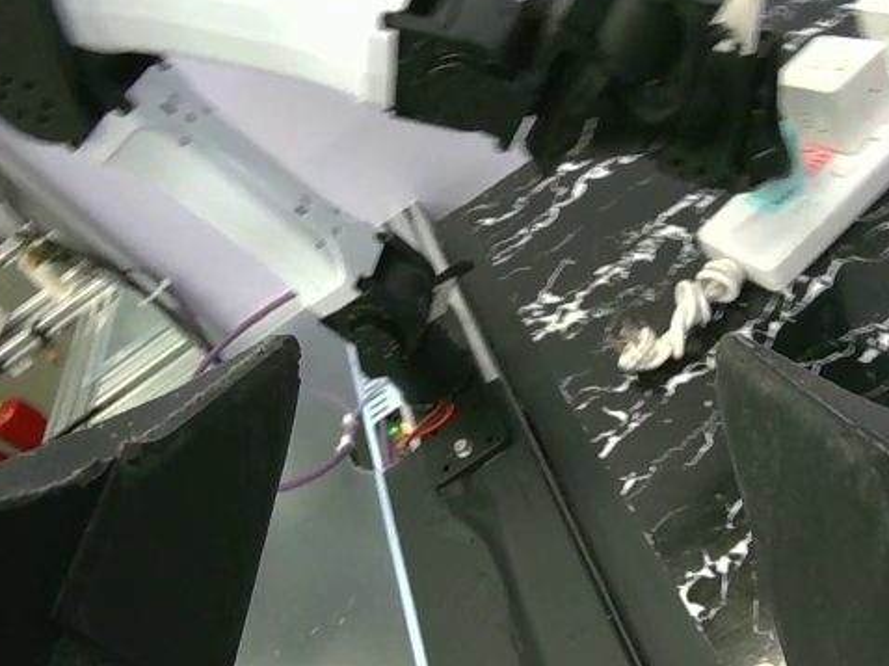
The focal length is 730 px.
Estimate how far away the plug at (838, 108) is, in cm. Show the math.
True size ≈ 8.3 cm
Endpoints: (838, 38), (838, 151)
Size in pixels = 151 - 38 = 113 px
Distance = focal length * true size / size in pixels = 730 * 8.3 / 113 = 53.6 cm
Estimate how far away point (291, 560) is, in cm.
58.6
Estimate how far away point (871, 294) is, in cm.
48.9
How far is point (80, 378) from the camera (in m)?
1.027
